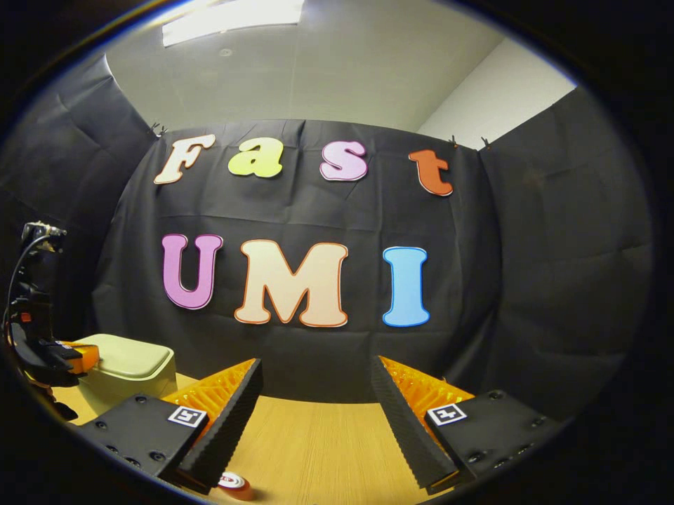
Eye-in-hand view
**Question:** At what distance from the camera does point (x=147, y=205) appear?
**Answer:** It's roughly 27.9 inches from the lens.

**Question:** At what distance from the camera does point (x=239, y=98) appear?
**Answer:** It's roughly 63.9 inches from the lens.

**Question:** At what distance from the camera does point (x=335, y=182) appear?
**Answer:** It's roughly 33.0 inches from the lens.

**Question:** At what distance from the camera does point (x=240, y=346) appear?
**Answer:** It's roughly 24.7 inches from the lens.

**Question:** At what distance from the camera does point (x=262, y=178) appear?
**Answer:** It's roughly 31.6 inches from the lens.

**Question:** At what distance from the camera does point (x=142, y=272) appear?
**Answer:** It's roughly 25.1 inches from the lens.

